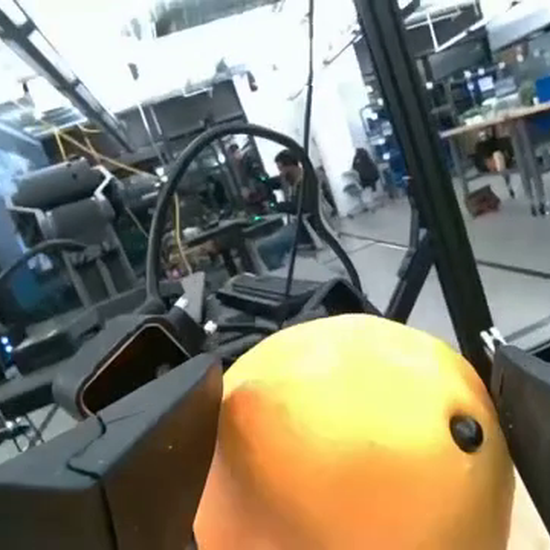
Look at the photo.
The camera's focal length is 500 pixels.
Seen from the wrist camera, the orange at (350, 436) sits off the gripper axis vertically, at 0.1 centimetres down.
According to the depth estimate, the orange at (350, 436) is 8.9 centimetres from the camera.
